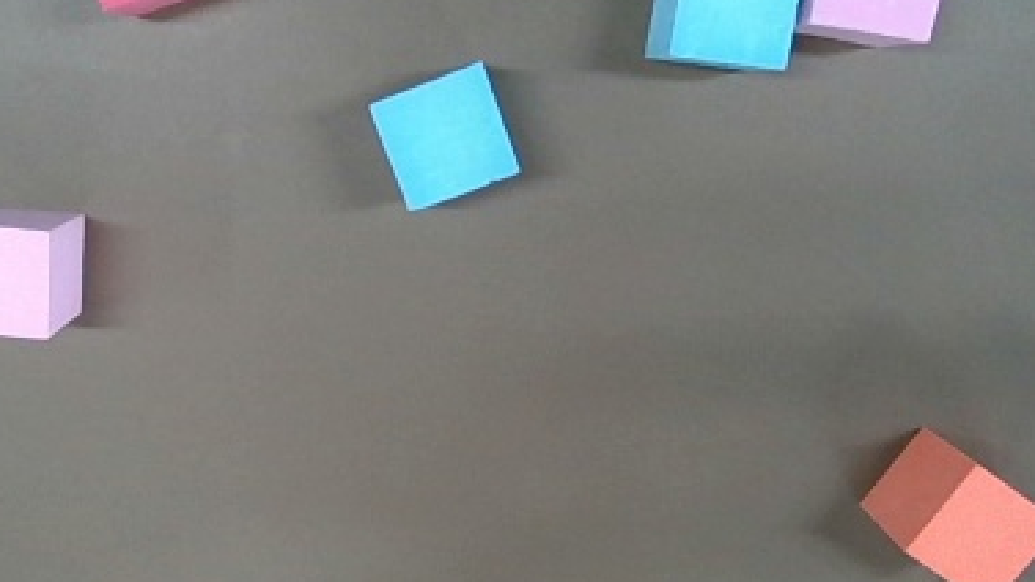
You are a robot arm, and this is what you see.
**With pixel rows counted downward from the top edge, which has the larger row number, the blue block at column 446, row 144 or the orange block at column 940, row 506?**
the orange block

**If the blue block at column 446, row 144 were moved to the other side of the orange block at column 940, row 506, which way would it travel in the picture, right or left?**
right

